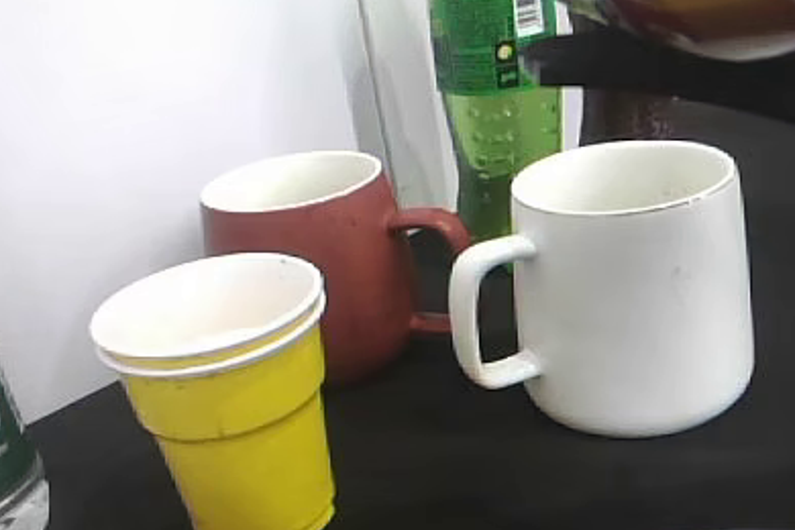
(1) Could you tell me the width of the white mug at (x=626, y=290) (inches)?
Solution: 4.3 inches.
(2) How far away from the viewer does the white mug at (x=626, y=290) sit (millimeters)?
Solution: 333 millimeters.
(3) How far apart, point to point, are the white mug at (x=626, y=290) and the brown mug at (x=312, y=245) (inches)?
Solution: 5.2 inches.
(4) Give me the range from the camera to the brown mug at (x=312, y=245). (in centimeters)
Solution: 39.4 centimeters.
